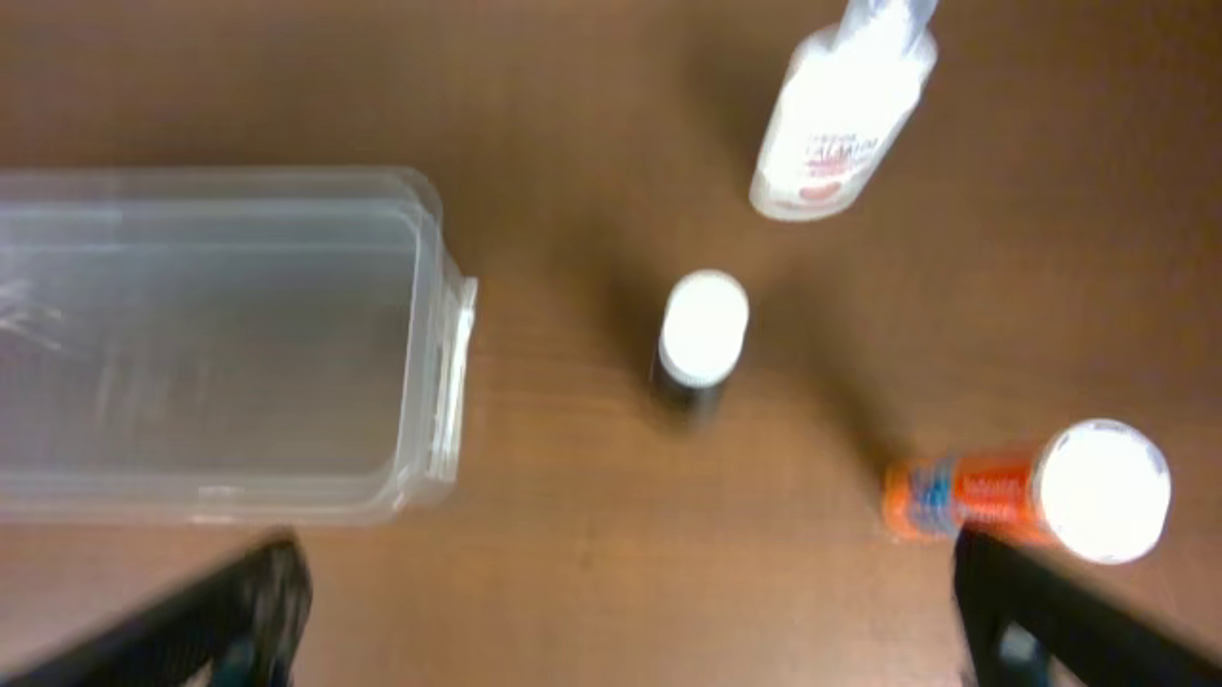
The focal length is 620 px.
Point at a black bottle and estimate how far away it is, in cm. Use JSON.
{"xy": [701, 333], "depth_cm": 22.4}
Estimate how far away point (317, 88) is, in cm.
40.3
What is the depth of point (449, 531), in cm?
31.7
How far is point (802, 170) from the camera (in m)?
0.309
